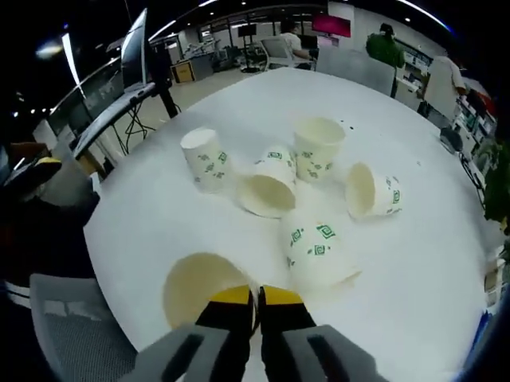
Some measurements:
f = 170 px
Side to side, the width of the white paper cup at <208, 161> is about 5.6 centimeters.
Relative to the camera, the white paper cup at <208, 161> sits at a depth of 21.5 centimeters.
